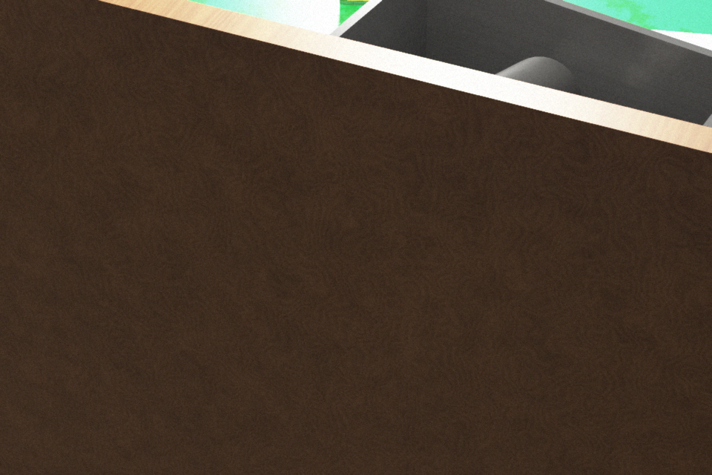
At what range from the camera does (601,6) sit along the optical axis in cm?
161.3

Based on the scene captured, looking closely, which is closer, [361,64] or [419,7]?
[361,64]

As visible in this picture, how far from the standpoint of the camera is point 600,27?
1.30m

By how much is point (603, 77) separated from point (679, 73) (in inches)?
3.44

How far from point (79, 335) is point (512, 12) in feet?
1.98

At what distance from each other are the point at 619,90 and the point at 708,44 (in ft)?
0.90

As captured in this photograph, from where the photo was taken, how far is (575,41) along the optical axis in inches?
52.35

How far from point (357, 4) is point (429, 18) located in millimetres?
216

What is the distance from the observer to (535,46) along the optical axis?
136.4 cm

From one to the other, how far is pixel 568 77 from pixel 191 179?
0.54m

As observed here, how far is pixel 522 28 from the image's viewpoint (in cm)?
136.0

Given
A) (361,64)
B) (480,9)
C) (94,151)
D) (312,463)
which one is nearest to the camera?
(361,64)

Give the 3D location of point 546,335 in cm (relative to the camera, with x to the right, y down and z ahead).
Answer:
(11.7, 6.0, 78.7)

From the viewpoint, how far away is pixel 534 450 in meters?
0.87

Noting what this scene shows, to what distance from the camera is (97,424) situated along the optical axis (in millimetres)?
1093

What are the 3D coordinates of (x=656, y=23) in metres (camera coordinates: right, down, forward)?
(0.371, -0.264, 1.584)

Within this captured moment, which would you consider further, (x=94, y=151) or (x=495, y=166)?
(x=94, y=151)

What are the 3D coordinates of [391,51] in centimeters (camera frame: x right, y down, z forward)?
(2.0, -10.4, 71.7)

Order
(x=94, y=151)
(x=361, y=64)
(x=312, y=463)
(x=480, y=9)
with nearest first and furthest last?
(x=361, y=64) < (x=94, y=151) < (x=312, y=463) < (x=480, y=9)

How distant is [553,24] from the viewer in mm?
1333

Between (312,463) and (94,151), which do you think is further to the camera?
(312,463)

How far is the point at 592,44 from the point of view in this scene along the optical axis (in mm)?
1319

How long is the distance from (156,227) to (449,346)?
0.22 m
